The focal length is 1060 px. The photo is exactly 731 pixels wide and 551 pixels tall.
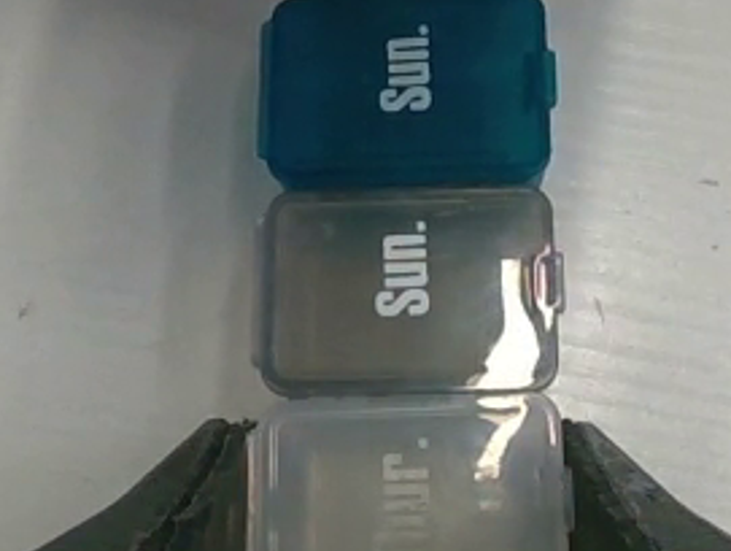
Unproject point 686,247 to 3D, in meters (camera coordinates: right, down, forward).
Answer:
(0.049, -0.004, 0.158)

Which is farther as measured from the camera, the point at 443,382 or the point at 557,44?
the point at 557,44

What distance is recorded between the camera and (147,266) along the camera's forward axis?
16.6 cm

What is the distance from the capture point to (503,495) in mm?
129

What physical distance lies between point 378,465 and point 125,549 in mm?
43

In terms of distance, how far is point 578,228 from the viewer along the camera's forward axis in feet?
0.53

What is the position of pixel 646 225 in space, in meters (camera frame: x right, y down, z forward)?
(0.043, -0.008, 0.160)

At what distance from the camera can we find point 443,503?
0.13 metres

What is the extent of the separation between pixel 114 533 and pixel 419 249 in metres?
0.06

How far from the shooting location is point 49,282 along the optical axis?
0.17 meters

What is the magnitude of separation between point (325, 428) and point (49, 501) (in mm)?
50

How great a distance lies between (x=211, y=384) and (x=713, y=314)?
76mm

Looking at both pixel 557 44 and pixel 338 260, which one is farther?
pixel 557 44

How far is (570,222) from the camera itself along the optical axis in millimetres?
161

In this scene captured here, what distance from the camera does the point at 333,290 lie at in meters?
0.14

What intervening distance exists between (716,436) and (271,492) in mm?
65

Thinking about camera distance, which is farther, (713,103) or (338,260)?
(713,103)

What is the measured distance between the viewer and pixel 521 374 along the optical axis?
132 mm

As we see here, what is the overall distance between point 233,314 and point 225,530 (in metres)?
0.05

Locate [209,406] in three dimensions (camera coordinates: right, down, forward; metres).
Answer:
(-0.023, 0.020, 0.159)

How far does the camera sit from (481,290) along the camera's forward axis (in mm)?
135
